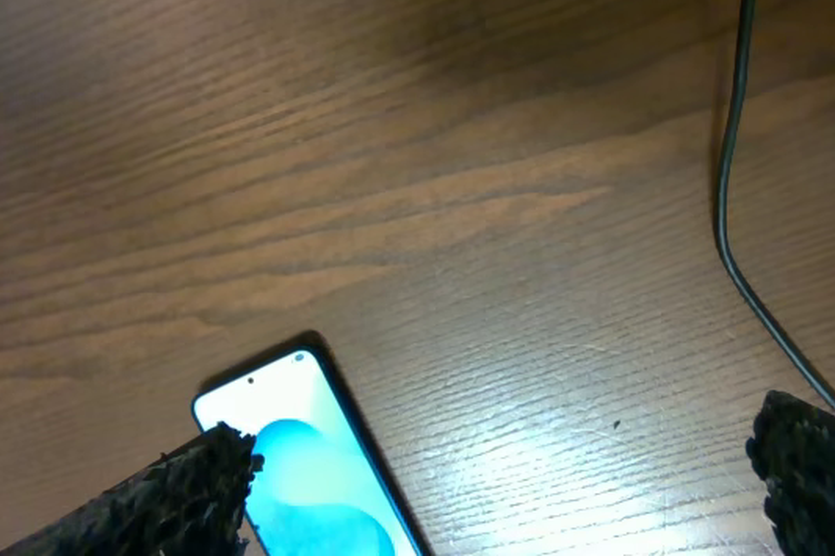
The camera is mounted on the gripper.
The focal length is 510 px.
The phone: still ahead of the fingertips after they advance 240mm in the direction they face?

No.

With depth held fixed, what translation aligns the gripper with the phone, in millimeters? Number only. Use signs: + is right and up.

(-76, -137)

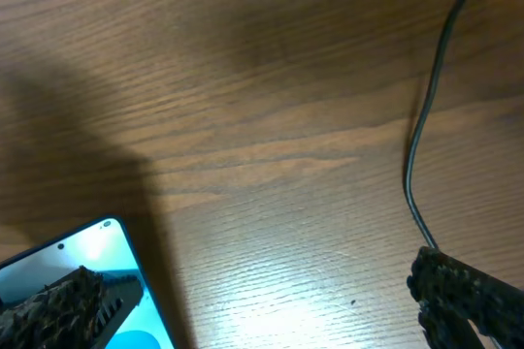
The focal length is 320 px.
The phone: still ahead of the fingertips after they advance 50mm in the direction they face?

Yes.

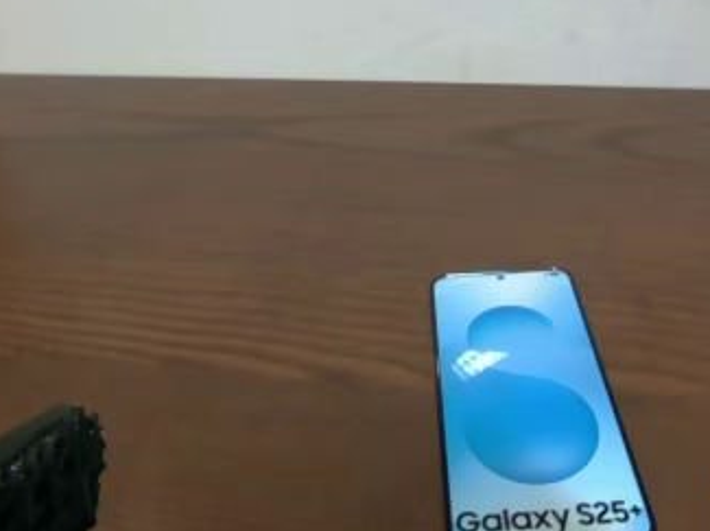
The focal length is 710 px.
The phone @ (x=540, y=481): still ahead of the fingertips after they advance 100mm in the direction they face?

Yes.

